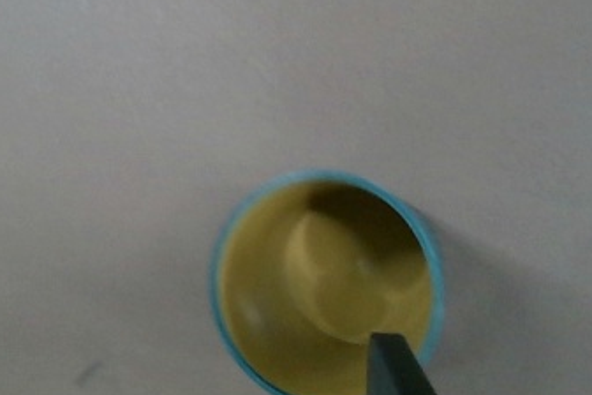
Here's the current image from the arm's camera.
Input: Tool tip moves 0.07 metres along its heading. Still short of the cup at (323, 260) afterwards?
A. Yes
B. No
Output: A.
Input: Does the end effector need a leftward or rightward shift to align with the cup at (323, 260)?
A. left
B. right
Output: B.
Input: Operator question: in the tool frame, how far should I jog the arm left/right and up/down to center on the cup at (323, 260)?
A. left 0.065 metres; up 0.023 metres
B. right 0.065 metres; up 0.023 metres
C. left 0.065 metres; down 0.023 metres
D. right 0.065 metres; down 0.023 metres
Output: D.
